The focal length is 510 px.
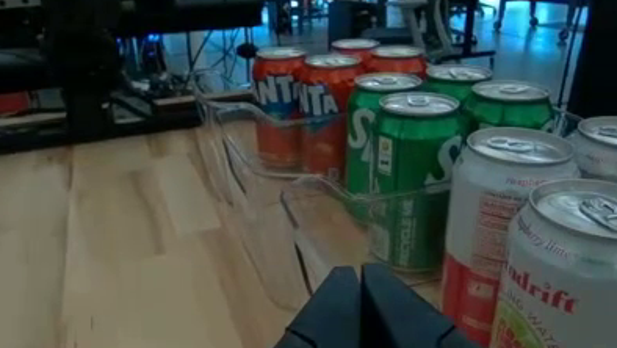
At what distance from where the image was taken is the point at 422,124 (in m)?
0.340

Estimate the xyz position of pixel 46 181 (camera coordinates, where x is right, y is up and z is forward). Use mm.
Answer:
(-297, -8, 567)

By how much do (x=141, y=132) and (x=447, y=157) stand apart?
0.495 m

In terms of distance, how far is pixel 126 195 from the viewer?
1.726ft

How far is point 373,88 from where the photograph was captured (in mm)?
401

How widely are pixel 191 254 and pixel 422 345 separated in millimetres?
371

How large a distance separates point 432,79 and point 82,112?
477mm

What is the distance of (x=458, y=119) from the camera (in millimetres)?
348

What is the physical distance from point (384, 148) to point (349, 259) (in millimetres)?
101

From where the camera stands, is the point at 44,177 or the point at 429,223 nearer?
the point at 429,223

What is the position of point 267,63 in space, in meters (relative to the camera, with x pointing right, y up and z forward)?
(-0.043, 0.115, 0.535)

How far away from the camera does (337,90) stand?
0.480m

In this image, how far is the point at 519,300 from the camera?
21.4cm

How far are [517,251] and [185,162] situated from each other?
465 mm

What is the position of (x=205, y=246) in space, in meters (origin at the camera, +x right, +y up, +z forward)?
(-0.087, -0.062, 0.429)

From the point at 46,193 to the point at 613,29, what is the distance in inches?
62.51

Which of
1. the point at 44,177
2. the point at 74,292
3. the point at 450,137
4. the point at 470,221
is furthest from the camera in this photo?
the point at 44,177

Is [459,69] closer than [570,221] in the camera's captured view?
No

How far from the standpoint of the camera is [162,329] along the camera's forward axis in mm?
333

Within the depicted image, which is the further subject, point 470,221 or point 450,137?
point 450,137

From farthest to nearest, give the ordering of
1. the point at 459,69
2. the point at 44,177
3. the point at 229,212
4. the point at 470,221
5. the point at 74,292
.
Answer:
the point at 44,177 → the point at 229,212 → the point at 459,69 → the point at 74,292 → the point at 470,221

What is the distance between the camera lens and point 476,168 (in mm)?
268

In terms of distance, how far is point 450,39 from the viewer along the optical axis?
10.967 feet
